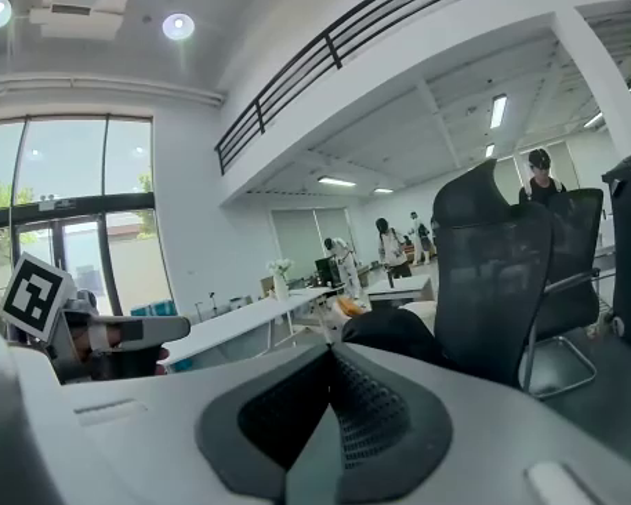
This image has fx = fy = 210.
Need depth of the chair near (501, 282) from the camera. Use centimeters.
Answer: 43
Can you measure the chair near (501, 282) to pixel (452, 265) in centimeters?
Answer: 25
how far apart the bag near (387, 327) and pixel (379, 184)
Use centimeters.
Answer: 545
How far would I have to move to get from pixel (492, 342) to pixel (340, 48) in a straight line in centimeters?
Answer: 305
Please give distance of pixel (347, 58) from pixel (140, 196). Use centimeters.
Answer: 388
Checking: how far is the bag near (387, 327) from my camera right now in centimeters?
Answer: 51
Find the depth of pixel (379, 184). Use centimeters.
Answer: 532
